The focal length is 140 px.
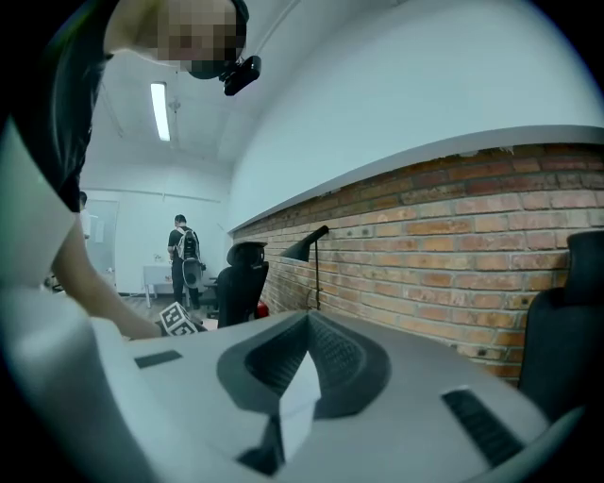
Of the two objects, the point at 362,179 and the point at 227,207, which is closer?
the point at 362,179

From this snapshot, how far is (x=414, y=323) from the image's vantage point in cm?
40.4

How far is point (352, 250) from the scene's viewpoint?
657 mm

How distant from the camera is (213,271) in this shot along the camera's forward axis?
2.79m

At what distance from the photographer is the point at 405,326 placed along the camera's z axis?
0.43 meters

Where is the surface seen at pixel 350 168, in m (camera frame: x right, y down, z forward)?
(0.180, -0.281, 0.511)

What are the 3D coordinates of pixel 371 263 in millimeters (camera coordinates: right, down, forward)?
(287, 104, 578)

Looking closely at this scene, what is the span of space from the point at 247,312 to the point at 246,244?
0.48 metres

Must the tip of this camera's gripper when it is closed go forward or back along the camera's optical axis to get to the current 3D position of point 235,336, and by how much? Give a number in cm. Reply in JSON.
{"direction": "back", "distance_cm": 4.9}

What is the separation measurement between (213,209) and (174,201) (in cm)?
91.1

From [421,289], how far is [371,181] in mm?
490

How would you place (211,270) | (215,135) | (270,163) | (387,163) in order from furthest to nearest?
(211,270)
(215,135)
(270,163)
(387,163)

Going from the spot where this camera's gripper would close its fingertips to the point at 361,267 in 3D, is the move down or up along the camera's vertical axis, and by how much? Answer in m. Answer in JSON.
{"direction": "down", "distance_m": 0.073}

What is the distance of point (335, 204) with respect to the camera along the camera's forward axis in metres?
0.75

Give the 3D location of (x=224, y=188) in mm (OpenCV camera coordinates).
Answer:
(-1889, -1209, 2969)

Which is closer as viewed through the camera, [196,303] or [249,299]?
[249,299]

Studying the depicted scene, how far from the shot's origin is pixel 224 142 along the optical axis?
7.513ft

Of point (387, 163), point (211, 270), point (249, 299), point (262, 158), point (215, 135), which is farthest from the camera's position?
point (211, 270)

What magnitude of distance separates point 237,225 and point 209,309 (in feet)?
4.89

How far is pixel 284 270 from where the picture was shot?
1143 millimetres

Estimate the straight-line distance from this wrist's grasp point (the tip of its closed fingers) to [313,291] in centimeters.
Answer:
79.2

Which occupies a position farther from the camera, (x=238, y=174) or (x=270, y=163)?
(x=238, y=174)

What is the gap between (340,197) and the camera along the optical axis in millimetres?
731

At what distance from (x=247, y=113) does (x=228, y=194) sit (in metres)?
1.84

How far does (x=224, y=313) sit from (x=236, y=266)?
1.016 ft

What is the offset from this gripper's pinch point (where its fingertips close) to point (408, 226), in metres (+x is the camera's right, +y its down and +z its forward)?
(0.394, -0.101, 0.358)

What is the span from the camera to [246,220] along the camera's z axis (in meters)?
1.62
